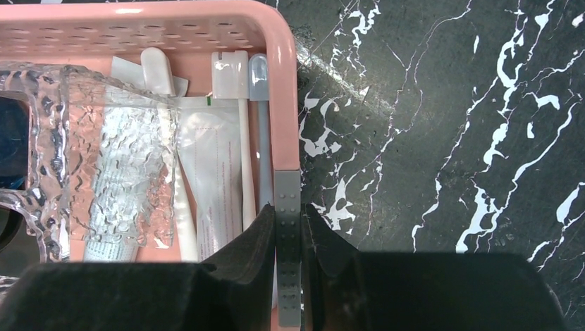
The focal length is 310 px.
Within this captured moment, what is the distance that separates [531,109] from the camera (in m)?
0.198

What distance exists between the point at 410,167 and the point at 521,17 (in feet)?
0.365

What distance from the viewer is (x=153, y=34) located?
139mm

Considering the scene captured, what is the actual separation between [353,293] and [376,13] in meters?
0.188

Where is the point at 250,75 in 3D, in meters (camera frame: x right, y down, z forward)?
(-0.023, -0.050, 0.172)

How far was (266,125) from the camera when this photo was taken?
0.190 meters

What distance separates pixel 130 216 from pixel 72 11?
12.9cm

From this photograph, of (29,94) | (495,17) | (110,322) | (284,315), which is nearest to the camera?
(110,322)

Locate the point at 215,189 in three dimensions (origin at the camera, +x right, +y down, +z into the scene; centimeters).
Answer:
(-5.0, 1.6, 19.7)

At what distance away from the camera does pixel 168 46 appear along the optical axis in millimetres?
166

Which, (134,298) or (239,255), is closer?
(134,298)

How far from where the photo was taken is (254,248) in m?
0.088

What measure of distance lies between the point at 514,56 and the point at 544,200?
103 mm

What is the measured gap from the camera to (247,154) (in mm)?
193

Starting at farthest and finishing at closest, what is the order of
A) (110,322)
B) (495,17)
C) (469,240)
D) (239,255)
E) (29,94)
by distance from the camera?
1. (469,240)
2. (495,17)
3. (29,94)
4. (239,255)
5. (110,322)

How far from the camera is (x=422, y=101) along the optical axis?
0.652 feet

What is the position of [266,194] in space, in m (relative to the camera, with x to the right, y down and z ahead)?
(-0.017, 0.019, 0.202)

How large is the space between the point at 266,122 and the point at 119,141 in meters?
0.093

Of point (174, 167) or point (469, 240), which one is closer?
point (174, 167)

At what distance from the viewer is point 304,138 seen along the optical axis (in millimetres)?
207

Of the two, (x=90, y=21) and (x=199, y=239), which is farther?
(x=199, y=239)

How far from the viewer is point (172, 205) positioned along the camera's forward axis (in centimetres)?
20.6

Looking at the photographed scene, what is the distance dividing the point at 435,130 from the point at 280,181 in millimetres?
130
